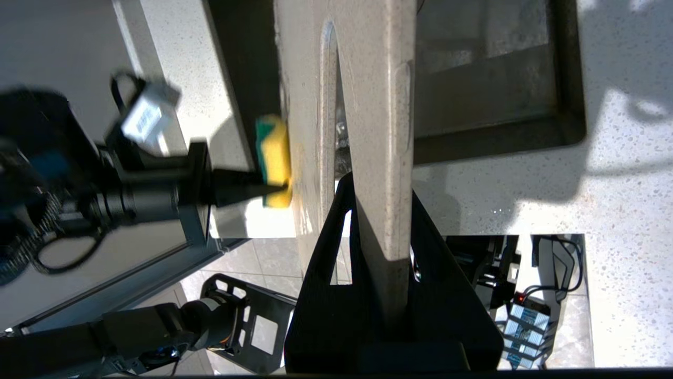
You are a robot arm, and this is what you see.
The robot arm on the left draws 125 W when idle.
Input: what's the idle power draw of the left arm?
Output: 125 W
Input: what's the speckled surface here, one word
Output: Countertop
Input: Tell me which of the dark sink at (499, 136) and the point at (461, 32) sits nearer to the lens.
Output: the dark sink at (499, 136)
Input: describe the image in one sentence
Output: A black gripper is at a pale board with a slot in front of a dark sink in a speckled counter, while another robot arm on the left reaches a yellow and green sponge-like block.
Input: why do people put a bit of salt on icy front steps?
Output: Salt lowers the freezing point of water, so the ice melts and the steps get less slippery.
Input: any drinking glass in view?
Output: No, none visible
